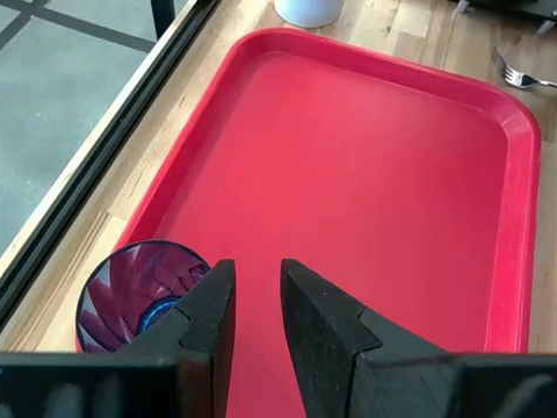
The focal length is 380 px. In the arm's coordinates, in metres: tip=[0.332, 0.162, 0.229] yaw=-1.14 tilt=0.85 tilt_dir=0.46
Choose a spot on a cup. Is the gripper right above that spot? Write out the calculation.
Cup: at (134, 295)
Going straight down, the gripper lands at: (251, 369)
Offset right in the picture ≈ -0.080 m
Offset up in the picture ≈ 0.038 m
Picture right, in the arm's axes = (cos(yaw), sin(yaw)) = (cos(-1.14), sin(-1.14)) = (0.418, -0.909)
Picture up, in the arm's axes = (-sin(yaw), cos(yaw)) = (0.909, 0.418)
Move = offset right · picture right + offset up · picture up = -0.080 · (0.418, -0.909) + 0.038 · (0.909, 0.418) = (0.001, 0.089) m
Goal = tip + move = (0.332, 0.162) + (0.001, 0.089) = (0.333, 0.251) m
Length of the move = √(0.001² + 0.089²) = 0.089 m
Lined up (within 0.02 m)? 0.089 ≥ 0.02, so no
